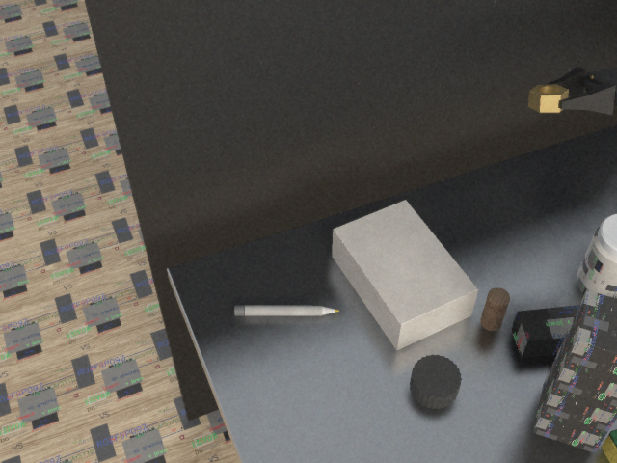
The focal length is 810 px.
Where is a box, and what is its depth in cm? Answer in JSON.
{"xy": [403, 274], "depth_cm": 103.4}
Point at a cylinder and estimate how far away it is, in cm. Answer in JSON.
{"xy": [495, 309], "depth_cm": 101.4}
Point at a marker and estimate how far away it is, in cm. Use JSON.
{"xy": [283, 311], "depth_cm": 105.6}
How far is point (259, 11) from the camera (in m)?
1.00
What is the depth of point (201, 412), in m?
1.68
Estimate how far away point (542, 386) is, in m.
1.00
